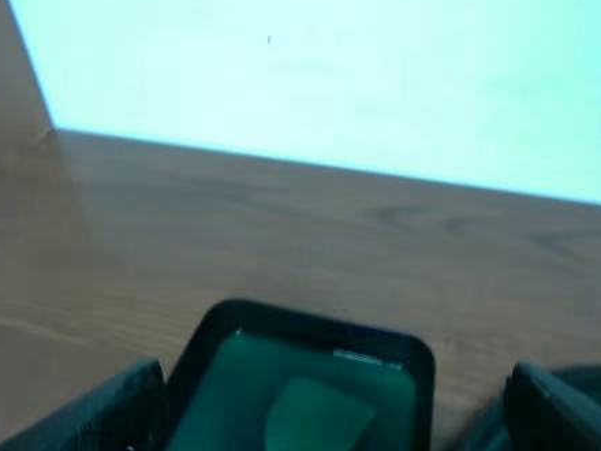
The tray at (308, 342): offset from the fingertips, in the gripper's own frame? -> Left: 0.025 m; down: 0.186 m; forward: 0.231 m.
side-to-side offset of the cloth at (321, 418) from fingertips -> Left: 0.010 m.
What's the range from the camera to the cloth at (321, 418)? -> ~0.309 m.
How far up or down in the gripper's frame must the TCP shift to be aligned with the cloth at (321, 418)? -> Down: 0.184 m.
